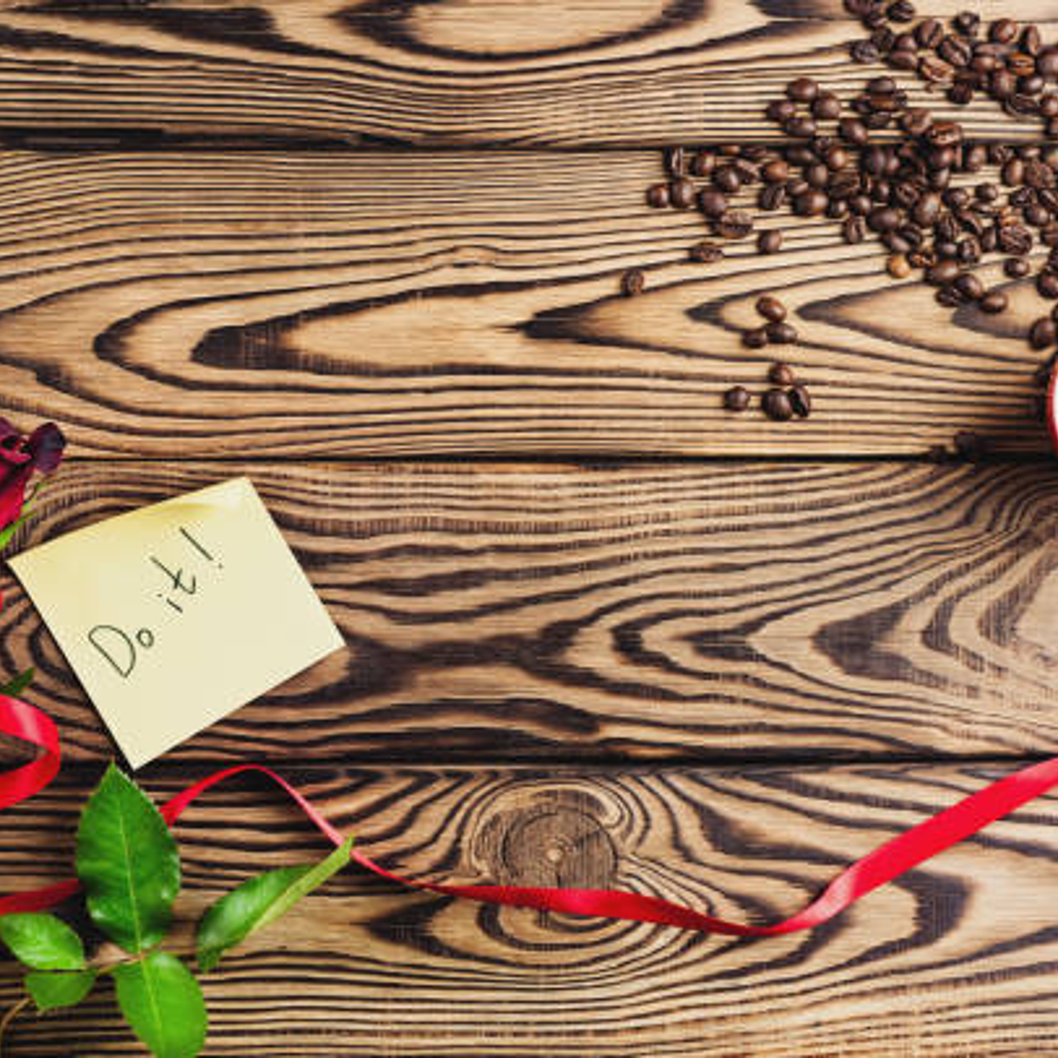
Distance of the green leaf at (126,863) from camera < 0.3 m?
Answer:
No
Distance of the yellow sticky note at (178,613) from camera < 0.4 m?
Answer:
No
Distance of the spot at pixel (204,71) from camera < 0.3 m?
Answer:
No
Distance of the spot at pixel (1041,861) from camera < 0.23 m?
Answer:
No
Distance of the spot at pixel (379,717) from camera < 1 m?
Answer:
Yes
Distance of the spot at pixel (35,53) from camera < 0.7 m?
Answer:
Yes
